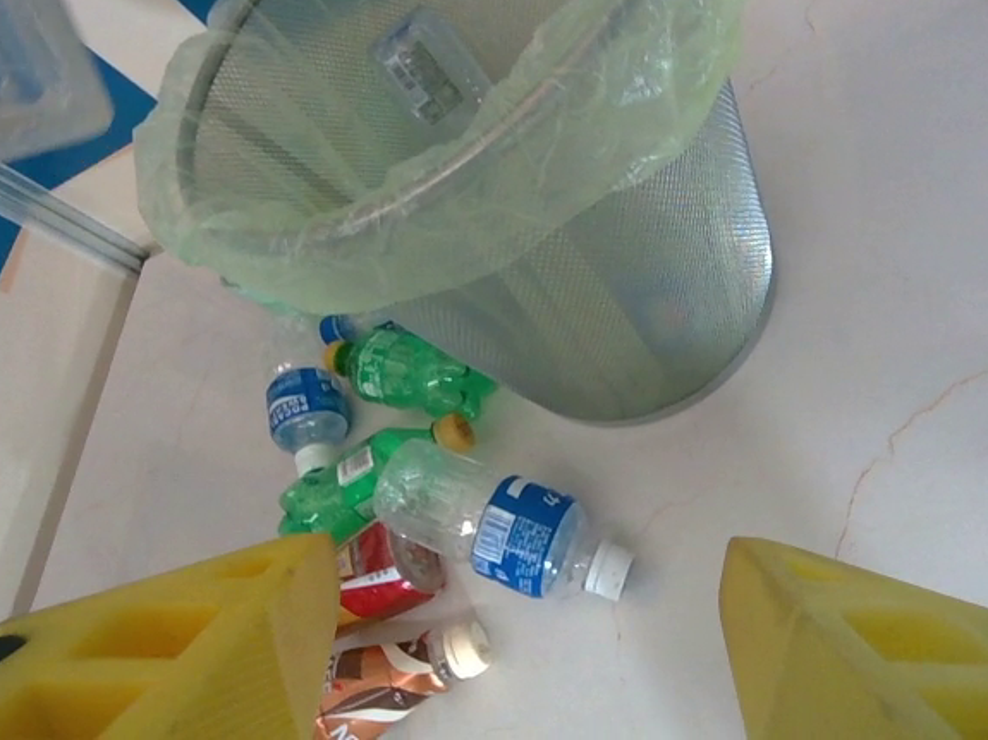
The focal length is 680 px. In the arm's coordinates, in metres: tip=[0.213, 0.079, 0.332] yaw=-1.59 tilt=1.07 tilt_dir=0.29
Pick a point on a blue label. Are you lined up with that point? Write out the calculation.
Blue label: pixel (521, 515)
Going straight down, the gripper lands at: (833, 677)
Offset right in the picture ~ -0.145 m
Offset up in the picture ~ 0.084 m
Picture right, in the arm's axes = (cos(yaw), sin(yaw)) = (cos(-1.59), sin(-1.59)) = (-0.019, -1.000)
Picture up, in the arm's axes = (-sin(yaw), cos(yaw)) = (1.000, -0.019)
Move = offset right * picture right + offset up * picture up = -0.145 * (-0.019, -1.000) + 0.084 * (1.000, -0.019) = (0.087, 0.143) m
Goal = tip + move = (0.213, 0.079) + (0.087, 0.143) = (0.300, 0.222) m
Length of the move = sqrt(0.087**2 + 0.143**2) = 0.167 m
Lined up (within 0.02 m)? 0.167 >= 0.02, so no
